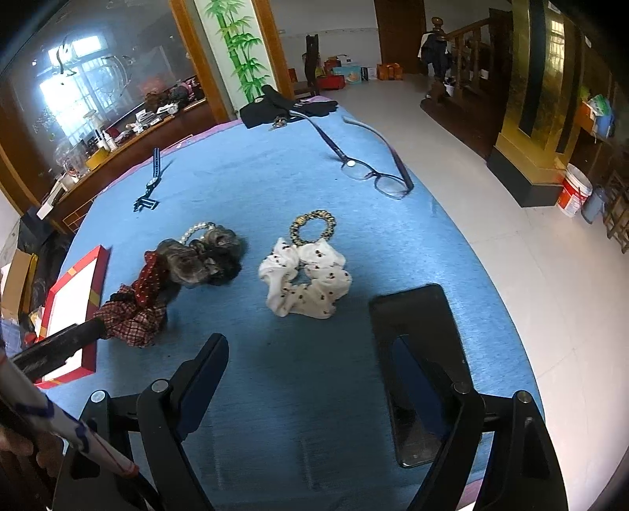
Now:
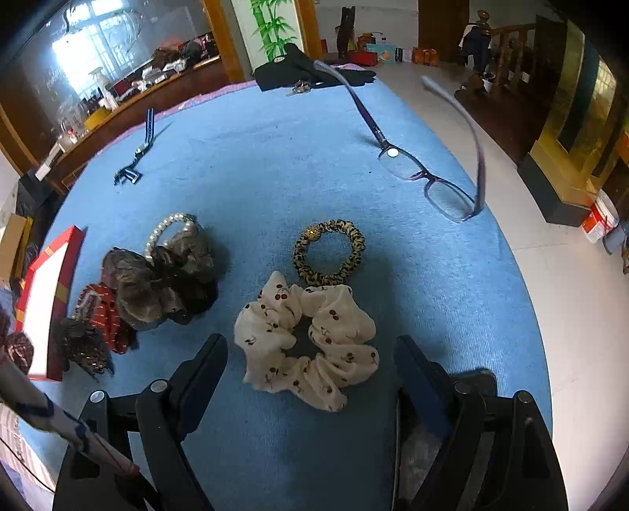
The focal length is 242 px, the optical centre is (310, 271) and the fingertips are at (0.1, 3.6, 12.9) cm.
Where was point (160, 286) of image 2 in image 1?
[205, 257]
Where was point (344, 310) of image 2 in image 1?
[326, 251]
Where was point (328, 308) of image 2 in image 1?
[315, 251]
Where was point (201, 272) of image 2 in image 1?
[231, 247]
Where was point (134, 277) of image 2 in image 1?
[185, 253]
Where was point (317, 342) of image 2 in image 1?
[310, 269]
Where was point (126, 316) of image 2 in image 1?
[179, 281]
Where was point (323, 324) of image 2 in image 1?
[313, 260]
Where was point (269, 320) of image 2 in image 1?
[280, 262]
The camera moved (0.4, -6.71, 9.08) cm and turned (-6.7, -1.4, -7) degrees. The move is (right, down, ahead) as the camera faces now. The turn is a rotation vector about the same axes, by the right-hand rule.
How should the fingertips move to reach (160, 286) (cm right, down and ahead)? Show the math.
In image 1: (205, 257)
Lens distortion: too large to triangulate
Depth by eye: about 14.8 cm
Right of the camera: about -10.6 cm
Down from the camera: about 1.1 cm
Offset = (right, down, depth) - fingertips = (-10.6, 1.1, 14.8) - (0.1, 3.6, 12.9) = (-10.7, -2.5, 1.9) cm
Between the fingers? no
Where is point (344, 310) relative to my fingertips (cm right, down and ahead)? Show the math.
In image 1: (326, 251)
Lens distortion: small
With the camera's turn undone = (326, 251) rotated by (6.7, 1.4, 7) degrees = (336, 225)
Shift in y = 225 - 310 = -85 px
Pixels from centre = 225 - 271 = -46 px
Depth = (focal length * move down - pixels from centre * move ahead) / shift = (242 * (-6.71) - (-46) * 9.08) / (-85) = (-1623.82 - (-417.68)) / (-85) = -1206.14 / (-85) = 14.2 cm
Right of the camera = (x - centre x) * depth / focal length = (344 - 310) * 14.2 / 242 = 2.0 cm
Down from the camera = (y - centre y) * depth / focal length = (310 - 271) * 14.2 / 242 = 2.3 cm
Offset = (right, down, depth) - fingertips = (2.0, 2.3, 14.2) - (0.1, 3.6, 12.9) = (1.9, -1.3, 1.3) cm
Between the fingers? maybe
